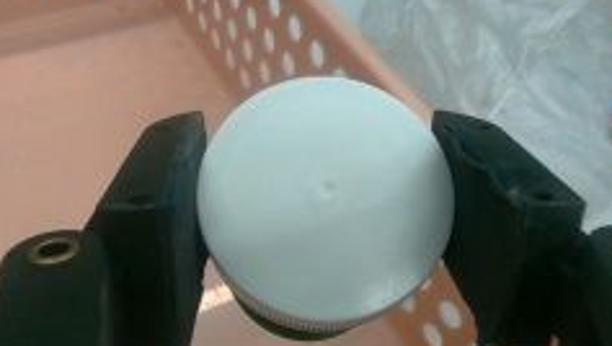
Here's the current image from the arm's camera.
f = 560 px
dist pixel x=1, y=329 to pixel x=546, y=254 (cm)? 6.7 centimetres.
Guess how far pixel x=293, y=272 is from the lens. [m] 0.078 metres.
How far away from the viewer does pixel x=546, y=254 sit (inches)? 2.9 inches.
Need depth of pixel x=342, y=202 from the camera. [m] 0.081 metres.
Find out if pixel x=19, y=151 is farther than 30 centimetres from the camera No.
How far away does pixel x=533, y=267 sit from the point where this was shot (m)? 0.075 metres.
